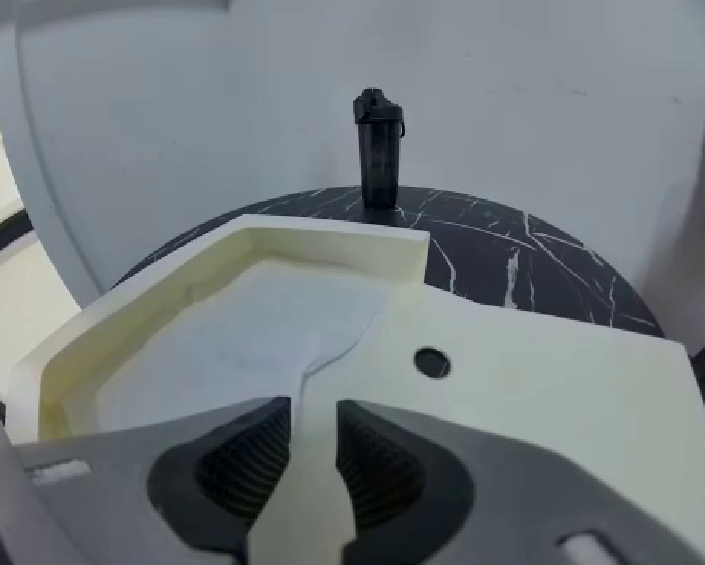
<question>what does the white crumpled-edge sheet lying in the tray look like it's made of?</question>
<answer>It looks like thin paper or a tissue-like sheet.</answer>
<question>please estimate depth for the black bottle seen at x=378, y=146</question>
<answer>approx. 39.4 centimetres</answer>
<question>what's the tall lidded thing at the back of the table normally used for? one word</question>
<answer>Drinking</answer>
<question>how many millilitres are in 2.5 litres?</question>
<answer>There are 2500 millilitres in 2.5 litres.</answer>
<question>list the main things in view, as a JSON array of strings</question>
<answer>["black bottle", "dark table with white veins", "cream tray", "white sheet", "gripper fingers", "pale wall"]</answer>
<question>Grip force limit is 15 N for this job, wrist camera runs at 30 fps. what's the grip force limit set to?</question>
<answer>15 N</answer>
